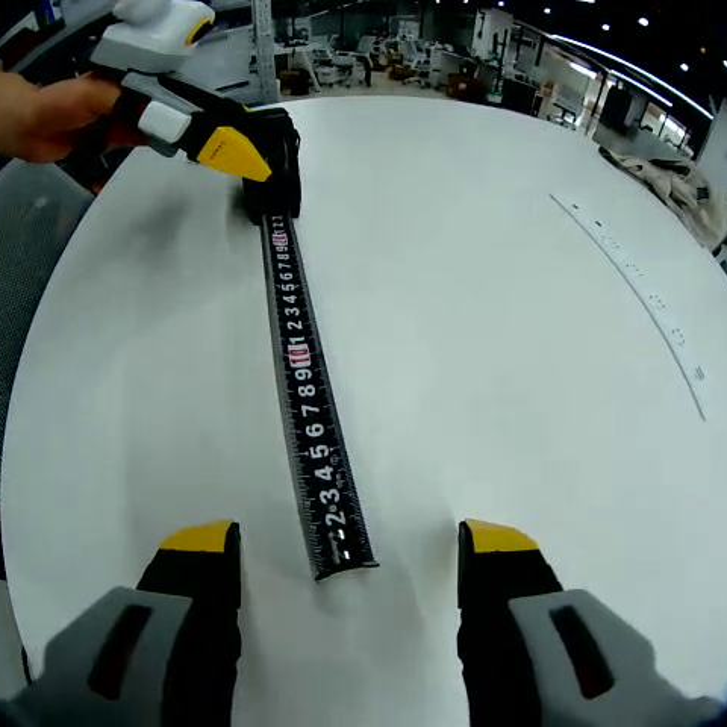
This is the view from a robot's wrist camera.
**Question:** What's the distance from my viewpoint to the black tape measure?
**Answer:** Around 4.5 in.

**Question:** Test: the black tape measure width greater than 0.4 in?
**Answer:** Yep

